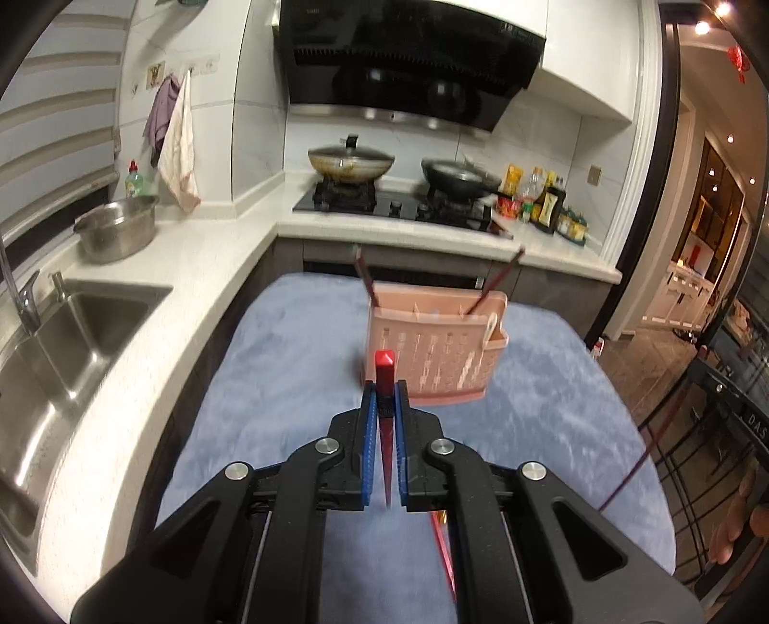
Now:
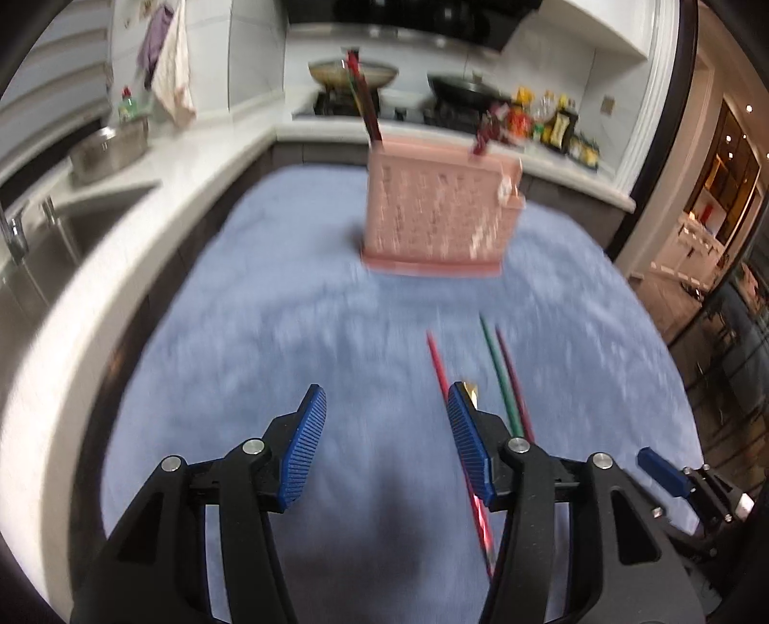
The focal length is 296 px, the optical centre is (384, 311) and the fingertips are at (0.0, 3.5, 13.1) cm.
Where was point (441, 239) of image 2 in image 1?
[432, 379]
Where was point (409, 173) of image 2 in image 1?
[406, 334]
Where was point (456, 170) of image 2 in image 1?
[446, 328]
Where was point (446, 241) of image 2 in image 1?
[436, 379]
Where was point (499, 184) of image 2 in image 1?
[484, 334]
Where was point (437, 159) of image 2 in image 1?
[430, 321]
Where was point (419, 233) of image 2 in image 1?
[413, 375]
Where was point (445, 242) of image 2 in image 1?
[435, 380]
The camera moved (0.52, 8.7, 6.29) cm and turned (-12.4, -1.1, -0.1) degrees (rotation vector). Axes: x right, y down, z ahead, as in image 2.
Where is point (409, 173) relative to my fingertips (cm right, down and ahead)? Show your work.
Same point in image 1: (406, 334)
Lens distortion: too large to triangulate
Depth ≈ 26.9 cm
Right of the camera ≈ 2.5 cm
Down from the camera ≈ -13.6 cm
From the fingertips = (right, down, depth) − fingertips = (2.5, -13.6, 26.9) − (0.0, 3.5, 13.1) = (2.5, -17.1, 13.8) cm
Between the fingers? no
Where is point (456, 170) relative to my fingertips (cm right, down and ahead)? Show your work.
Same point in image 1: (446, 328)
Lens distortion: too large to triangulate
Depth ≈ 26.5 cm
Right of the camera ≈ 7.1 cm
Down from the camera ≈ -14.1 cm
From the fingertips = (right, down, depth) − fingertips = (7.1, -14.1, 26.5) − (0.0, 3.5, 13.1) = (7.1, -17.6, 13.4) cm
Between the fingers? no
